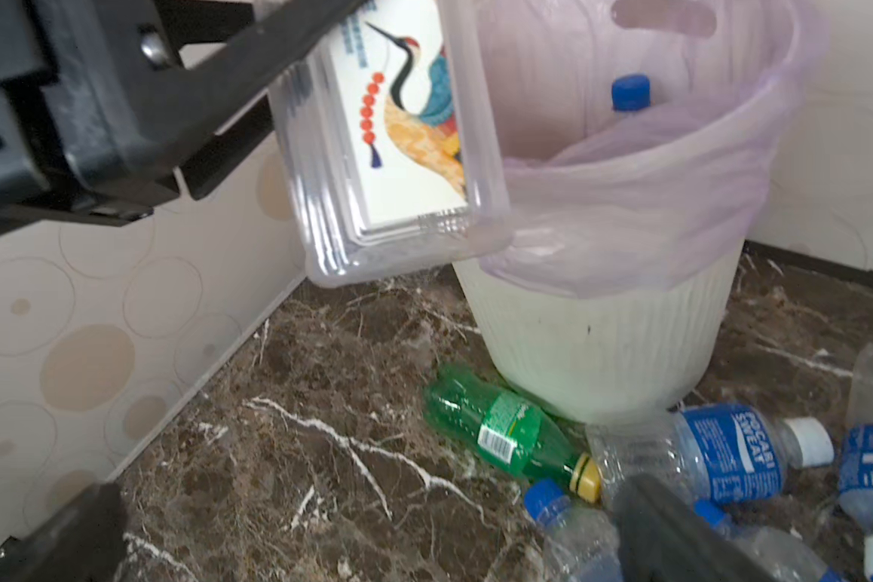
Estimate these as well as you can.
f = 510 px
1. I need the width of the green bottle. [mm]
About 58 mm
2. Between the white ribbed bin near <610, 357> and the green bottle, which is nearer the lens?
The white ribbed bin
